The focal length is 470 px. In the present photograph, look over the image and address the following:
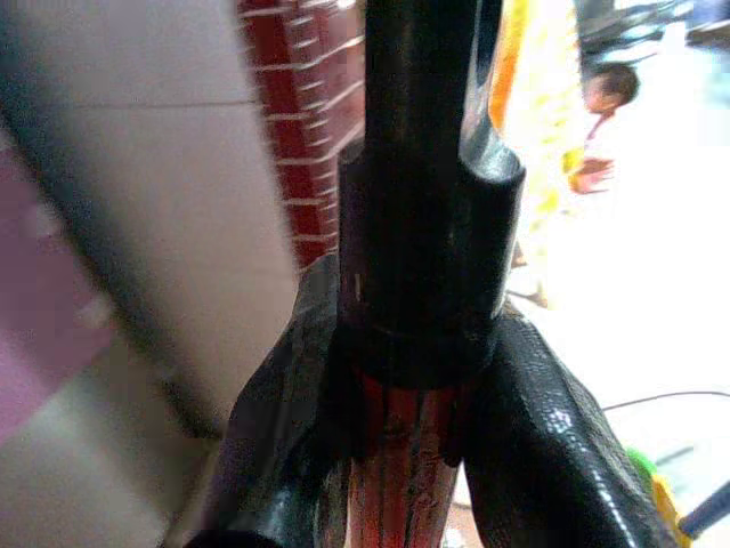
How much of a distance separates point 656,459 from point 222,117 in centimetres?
97.2

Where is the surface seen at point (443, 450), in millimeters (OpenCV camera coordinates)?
(12, 28, 72)

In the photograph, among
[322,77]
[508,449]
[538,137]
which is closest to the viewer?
[508,449]

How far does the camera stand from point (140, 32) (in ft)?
1.630

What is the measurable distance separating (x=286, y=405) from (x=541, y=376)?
33 mm

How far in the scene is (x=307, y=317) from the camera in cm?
7.0

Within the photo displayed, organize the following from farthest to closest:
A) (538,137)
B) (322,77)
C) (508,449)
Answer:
(538,137)
(322,77)
(508,449)

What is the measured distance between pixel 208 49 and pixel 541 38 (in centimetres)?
87.3

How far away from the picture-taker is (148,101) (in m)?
0.550

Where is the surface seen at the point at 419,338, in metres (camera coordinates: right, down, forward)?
(0.007, 0.009, 0.059)

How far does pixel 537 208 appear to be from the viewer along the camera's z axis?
1.250 metres

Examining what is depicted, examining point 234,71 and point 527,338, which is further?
point 234,71

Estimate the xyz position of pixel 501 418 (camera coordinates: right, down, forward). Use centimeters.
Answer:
(1.7, 1.9, 6.0)

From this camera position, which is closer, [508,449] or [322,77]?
[508,449]

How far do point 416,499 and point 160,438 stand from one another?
86.3 cm

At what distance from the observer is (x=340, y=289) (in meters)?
0.063

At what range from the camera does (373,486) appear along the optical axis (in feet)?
0.259

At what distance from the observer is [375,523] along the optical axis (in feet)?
0.283

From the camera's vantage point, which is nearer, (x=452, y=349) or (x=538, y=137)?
(x=452, y=349)

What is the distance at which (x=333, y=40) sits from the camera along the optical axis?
0.498 m

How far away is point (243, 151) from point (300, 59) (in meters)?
0.138

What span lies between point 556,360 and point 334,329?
0.032m

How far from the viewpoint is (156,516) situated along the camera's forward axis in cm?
81.2
